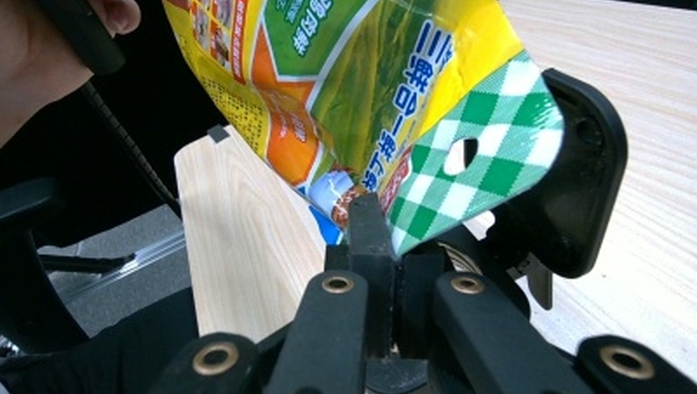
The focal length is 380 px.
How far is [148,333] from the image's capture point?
0.382 meters

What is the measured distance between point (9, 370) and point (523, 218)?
0.484m

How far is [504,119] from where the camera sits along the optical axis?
7.6 cm

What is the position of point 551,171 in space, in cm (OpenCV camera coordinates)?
(6.5, -0.8, 12.0)

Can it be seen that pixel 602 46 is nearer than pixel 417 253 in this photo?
No

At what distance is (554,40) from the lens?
45.3cm

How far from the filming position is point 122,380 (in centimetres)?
34.2

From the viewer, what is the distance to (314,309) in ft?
0.214

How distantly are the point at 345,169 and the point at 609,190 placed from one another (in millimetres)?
92

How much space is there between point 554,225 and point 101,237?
1.730 metres

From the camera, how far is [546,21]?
496 mm

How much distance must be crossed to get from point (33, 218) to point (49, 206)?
18 mm

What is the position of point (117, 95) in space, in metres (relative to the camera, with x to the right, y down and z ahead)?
(-0.684, -0.302, 1.113)

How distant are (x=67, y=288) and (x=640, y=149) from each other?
5.357ft

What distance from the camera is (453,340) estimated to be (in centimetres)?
6.5

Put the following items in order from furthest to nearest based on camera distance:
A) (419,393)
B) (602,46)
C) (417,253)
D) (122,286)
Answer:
(122,286)
(602,46)
(419,393)
(417,253)

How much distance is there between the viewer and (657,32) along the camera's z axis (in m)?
0.408

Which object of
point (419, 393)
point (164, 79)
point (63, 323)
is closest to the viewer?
point (419, 393)

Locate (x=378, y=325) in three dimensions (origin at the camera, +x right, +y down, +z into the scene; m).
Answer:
(0.007, 0.028, 0.082)

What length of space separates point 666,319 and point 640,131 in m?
0.174

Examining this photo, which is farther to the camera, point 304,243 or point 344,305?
point 304,243

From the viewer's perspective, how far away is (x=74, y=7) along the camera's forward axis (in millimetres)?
201

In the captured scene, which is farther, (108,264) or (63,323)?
(108,264)
